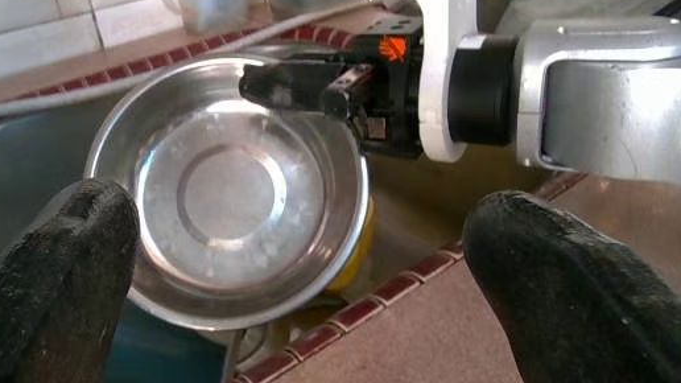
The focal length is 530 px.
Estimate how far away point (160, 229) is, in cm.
28.7
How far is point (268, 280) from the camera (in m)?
0.27
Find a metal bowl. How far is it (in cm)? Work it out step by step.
Location: (251, 194)
Endpoints: (188, 64), (279, 315)
Span in the image = sqrt((279 - 188)^2 + (315 - 64)^2) = 267 px
Physical span: about 13.9 cm
Depth = focal length * physical span / span in the image = 530 * 13.9 / 267 = 27.6 cm
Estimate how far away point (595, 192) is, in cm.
24.0
